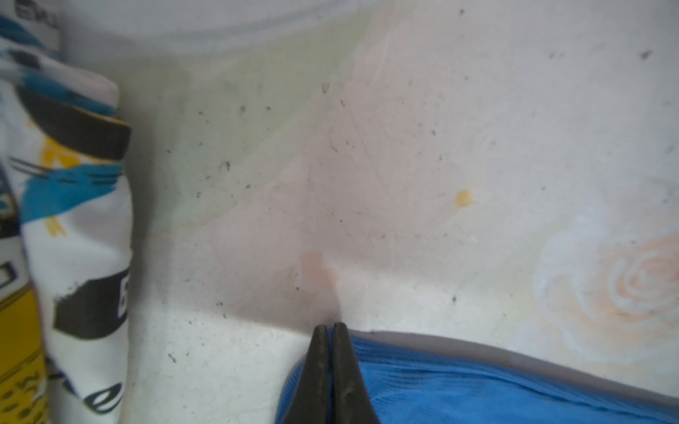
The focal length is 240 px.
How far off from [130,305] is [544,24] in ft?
0.568

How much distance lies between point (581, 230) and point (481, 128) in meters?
0.056

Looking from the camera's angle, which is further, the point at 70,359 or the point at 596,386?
the point at 596,386

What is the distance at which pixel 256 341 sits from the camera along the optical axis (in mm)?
99

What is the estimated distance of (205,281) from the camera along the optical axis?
9.3 centimetres

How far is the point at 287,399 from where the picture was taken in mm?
107

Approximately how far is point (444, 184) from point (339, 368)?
0.217 ft

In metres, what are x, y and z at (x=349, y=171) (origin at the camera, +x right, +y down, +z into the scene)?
(0.006, -0.011, 0.084)

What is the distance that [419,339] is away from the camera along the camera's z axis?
10.1cm

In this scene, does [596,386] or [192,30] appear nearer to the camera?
[192,30]

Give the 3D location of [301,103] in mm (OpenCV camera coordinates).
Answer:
(-10, -31, 78)

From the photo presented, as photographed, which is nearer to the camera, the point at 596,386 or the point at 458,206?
the point at 458,206

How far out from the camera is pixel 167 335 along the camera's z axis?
0.098 meters

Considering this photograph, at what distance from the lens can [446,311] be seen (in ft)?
0.320

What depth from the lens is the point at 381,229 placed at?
3.50 inches

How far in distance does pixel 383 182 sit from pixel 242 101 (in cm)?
5.4

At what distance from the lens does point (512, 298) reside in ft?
0.317

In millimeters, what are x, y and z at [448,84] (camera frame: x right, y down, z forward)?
(38, -37, 78)

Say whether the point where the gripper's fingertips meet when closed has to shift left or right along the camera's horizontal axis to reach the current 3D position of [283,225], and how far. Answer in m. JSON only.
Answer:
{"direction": "left", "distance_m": 0.017}

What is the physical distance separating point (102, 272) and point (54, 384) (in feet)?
0.146

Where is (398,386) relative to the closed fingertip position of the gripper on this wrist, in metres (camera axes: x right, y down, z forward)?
(0.030, 0.023, 0.009)

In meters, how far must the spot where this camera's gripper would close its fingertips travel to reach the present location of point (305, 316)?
0.013

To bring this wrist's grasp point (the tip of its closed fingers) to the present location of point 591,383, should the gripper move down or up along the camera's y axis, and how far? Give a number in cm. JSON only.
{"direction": "down", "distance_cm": 2.5}

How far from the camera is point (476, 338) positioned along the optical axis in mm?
101

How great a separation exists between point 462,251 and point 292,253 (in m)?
0.065
